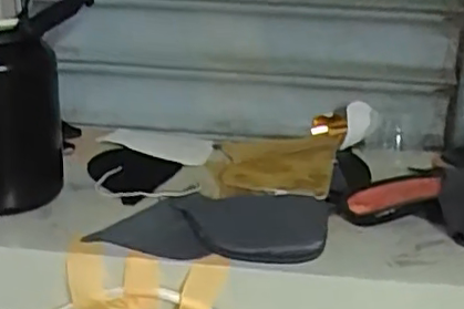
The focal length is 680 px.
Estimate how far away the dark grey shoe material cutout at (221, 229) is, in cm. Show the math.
Edge pixels: (82, 238), (326, 241)
Real size ≈ 20.3 cm
Size in pixels = √((326 − 82)² + (241 − 238)²) = 244 px
Depth = focal length × real size / size in pixels = 680 × 20.3 / 244 = 56.6 cm
